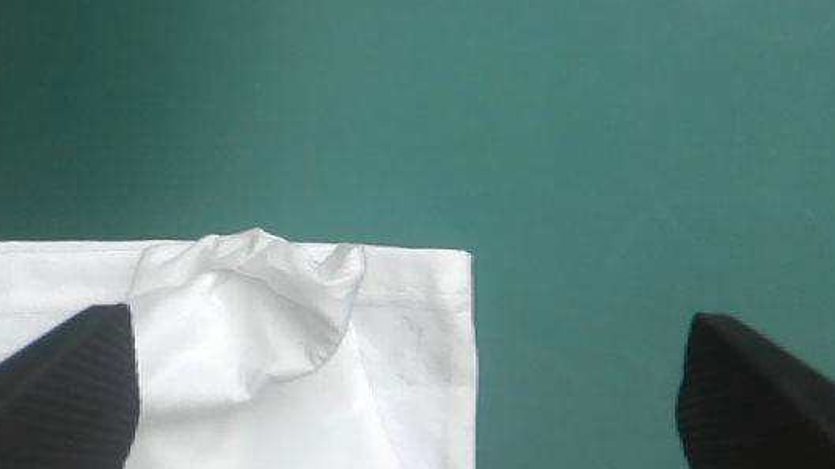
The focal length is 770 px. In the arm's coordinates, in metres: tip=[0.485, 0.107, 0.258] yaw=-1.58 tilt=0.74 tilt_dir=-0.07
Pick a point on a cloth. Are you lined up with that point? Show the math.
Cloth: at (303, 435)
Going straight down, the gripper lands at: (372, 418)
Error right in the image ≈ -0.024 m
Error up in the image ≈ -0.006 m
Image right, in the arm's axes = (cos(yaw), sin(yaw)) = (cos(-1.58), sin(-1.58)) = (-0.009, -1.000)
Image up, in the arm's axes = (-sin(yaw), cos(yaw)) = (1.000, -0.009)
Move = error right × image right + error up × image up = -0.024 × (-0.009, -1.000) + (-0.006) × (1.000, -0.009) = (-0.006, 0.024) m
Goal = tip + move = (0.485, 0.107) + (-0.006, 0.024) = (0.479, 0.131) m
Distance to move = √((-0.006)² + 0.024²) = 0.025 m
Lined up (within 0.02 m)? 0.025 ≥ 0.02, so no
